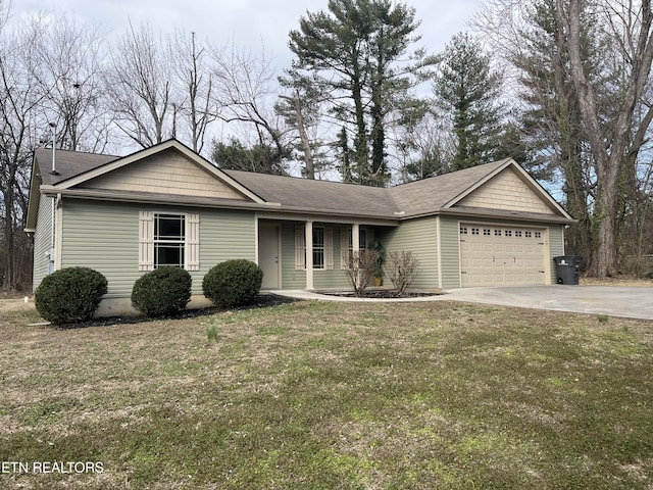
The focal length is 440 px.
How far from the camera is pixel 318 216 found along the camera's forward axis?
13328 millimetres

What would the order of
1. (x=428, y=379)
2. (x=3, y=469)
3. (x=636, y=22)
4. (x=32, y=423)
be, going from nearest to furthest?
(x=3, y=469), (x=32, y=423), (x=428, y=379), (x=636, y=22)

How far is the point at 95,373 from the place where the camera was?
4836mm

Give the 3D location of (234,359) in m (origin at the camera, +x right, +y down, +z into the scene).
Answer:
(-1.10, 1.37, 5.23)

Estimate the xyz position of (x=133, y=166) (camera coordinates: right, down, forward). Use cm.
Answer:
(-468, -189, 1061)

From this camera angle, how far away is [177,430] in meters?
3.29

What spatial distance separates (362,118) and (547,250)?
48.3ft

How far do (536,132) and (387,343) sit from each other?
70.4ft

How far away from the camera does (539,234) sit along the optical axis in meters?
15.9

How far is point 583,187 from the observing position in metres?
21.2

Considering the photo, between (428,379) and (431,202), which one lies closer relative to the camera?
(428,379)

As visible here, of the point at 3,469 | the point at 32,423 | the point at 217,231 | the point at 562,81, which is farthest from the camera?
the point at 562,81

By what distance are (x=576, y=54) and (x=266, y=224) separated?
1508 cm

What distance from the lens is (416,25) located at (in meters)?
26.1

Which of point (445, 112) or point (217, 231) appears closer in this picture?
point (217, 231)

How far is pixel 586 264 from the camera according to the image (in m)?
19.5

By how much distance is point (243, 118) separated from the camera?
26.4 m

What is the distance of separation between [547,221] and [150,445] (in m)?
15.5

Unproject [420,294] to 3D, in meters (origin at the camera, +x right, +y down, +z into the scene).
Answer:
(2.74, 1.44, 12.73)

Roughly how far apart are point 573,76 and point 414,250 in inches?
460

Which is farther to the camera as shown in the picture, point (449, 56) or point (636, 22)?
point (449, 56)

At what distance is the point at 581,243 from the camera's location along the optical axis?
21.6m

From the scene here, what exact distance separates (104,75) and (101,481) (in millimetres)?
25528
